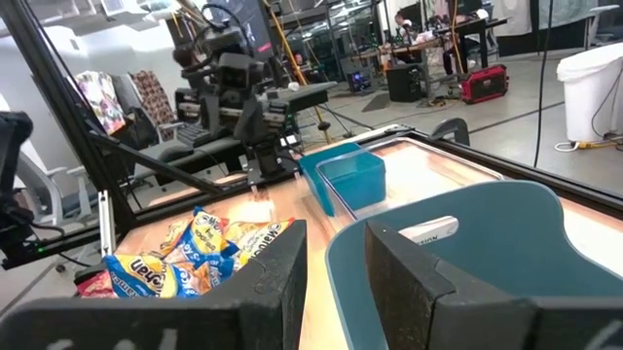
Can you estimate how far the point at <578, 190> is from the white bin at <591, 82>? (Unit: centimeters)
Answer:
234.4 centimeters
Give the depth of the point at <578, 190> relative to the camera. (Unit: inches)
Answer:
15.7 inches
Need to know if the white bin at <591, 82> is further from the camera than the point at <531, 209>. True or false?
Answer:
True
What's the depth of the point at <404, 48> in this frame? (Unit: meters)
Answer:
4.656 meters
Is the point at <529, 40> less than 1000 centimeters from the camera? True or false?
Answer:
True
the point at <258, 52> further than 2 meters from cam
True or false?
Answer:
False
